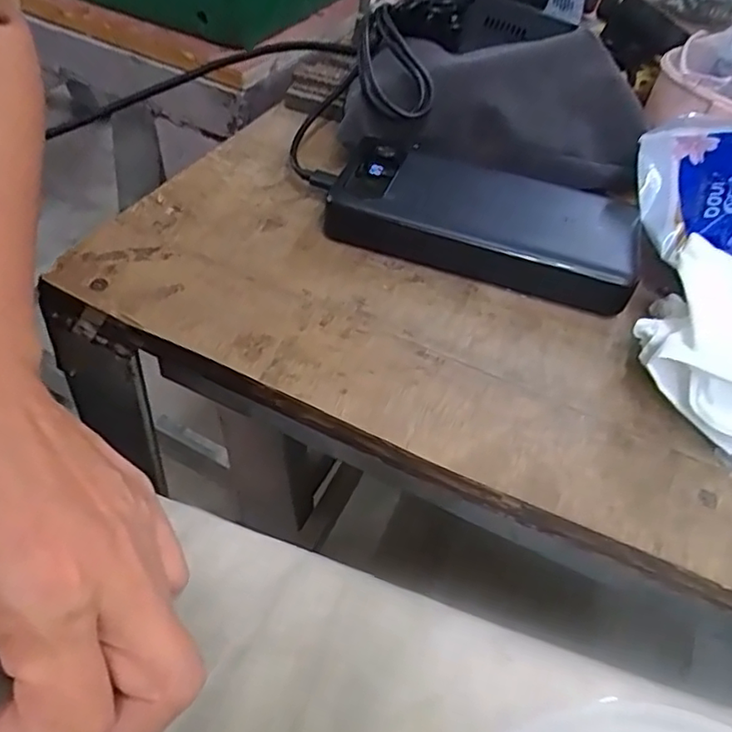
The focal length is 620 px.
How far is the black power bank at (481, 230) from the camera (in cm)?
32.0
